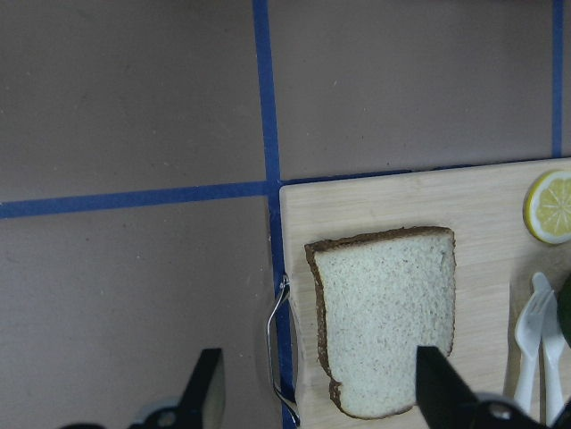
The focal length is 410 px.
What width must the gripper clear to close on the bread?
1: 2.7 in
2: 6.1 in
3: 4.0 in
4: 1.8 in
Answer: 3
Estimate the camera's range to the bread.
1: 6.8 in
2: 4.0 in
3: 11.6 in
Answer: 3
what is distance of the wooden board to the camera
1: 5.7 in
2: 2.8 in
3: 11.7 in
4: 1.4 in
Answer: 3
